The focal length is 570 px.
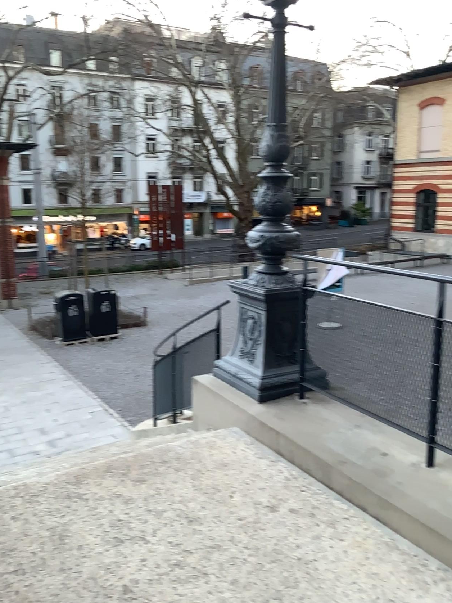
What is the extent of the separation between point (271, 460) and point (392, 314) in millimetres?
1121

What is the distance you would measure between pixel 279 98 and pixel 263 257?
1.08 meters

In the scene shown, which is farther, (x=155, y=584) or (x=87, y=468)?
(x=87, y=468)

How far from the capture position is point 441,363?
9.66ft

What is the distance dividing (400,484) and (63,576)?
163 centimetres

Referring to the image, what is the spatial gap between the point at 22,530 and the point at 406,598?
5.70 feet

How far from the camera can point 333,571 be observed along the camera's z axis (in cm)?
246

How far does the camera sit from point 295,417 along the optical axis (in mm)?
3690

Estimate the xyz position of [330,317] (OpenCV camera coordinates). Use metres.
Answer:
(0.66, 0.10, 3.66)

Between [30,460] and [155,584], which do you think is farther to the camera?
[30,460]

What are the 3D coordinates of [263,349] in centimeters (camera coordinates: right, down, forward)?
(26, 34, 404)

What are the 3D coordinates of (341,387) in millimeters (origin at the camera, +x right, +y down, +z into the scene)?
(727, 541, 3648)

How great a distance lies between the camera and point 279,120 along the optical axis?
3.82 m

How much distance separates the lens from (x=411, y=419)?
10.4 feet

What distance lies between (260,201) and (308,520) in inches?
83.9

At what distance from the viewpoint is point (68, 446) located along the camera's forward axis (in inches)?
143

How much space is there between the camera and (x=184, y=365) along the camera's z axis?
4.53 metres

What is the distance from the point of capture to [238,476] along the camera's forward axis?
3276mm

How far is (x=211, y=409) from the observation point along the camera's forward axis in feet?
13.7

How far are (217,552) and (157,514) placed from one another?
1.42 feet
